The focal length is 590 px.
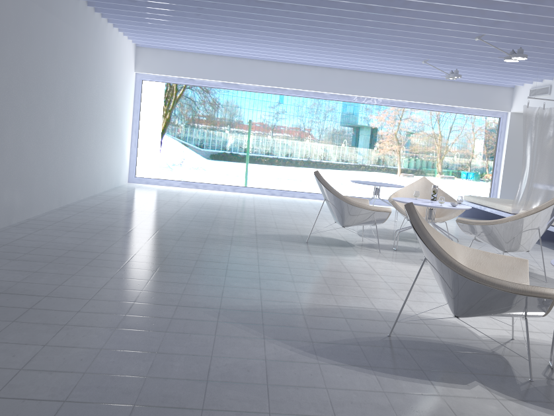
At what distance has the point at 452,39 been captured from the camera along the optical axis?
7.22 meters

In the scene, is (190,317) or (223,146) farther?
(223,146)

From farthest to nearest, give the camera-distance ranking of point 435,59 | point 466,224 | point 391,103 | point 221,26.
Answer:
point 391,103 → point 435,59 → point 221,26 → point 466,224

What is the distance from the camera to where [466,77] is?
1043 centimetres

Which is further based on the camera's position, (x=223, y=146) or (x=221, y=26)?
(x=223, y=146)

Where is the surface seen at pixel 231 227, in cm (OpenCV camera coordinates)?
(-52, 22, 669)

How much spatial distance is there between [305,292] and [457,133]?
9.70 metres

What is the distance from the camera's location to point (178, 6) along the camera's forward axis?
23.1 feet

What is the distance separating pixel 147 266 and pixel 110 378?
2049mm

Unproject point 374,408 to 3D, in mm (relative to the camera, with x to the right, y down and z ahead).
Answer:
(388, 796, 2333)

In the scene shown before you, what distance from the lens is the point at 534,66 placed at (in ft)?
27.4

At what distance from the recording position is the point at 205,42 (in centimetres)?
947

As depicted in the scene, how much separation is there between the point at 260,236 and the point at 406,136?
734 centimetres

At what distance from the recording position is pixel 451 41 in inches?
285

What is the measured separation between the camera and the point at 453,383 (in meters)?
2.66

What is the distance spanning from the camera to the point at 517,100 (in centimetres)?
1069

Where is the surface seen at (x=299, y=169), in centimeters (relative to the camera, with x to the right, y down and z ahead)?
(49, -83, 1264)

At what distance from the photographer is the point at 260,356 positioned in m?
2.78

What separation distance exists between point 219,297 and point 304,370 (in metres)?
1.18

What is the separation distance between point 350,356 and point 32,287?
198 centimetres

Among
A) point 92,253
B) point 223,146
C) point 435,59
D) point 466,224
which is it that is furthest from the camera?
point 223,146

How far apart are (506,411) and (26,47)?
5.09 m

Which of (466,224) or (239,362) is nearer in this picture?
(239,362)
